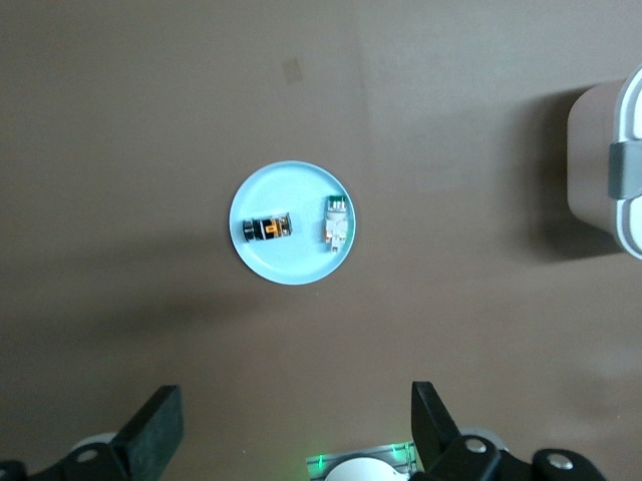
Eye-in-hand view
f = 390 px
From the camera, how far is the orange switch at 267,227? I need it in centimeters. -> 55.5
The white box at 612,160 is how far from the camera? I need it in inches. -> 17.2
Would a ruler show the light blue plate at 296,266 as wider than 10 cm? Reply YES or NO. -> YES.
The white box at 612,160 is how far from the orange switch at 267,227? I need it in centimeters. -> 43.1
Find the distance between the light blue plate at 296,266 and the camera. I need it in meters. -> 0.603
